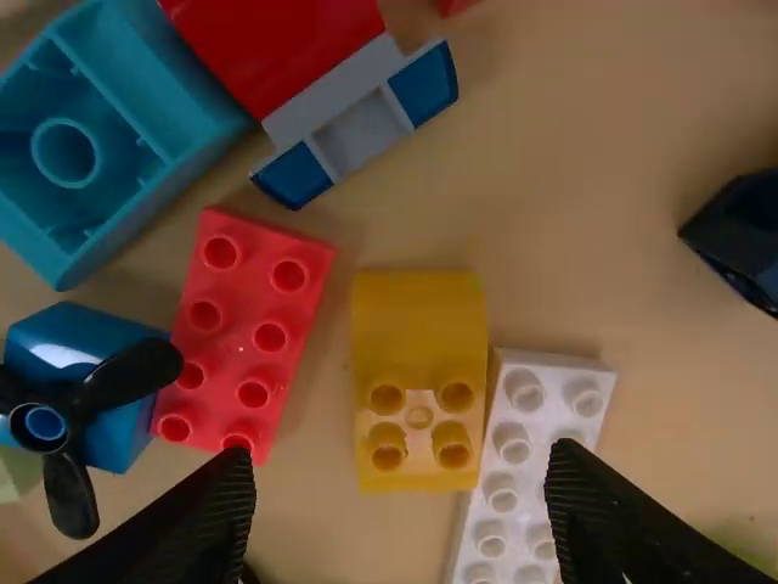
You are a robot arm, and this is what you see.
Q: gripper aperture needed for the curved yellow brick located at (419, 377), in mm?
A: 32 millimeters
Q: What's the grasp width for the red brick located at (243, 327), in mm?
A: 32 millimeters
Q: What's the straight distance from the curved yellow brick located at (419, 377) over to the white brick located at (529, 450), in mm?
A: 41 millimeters
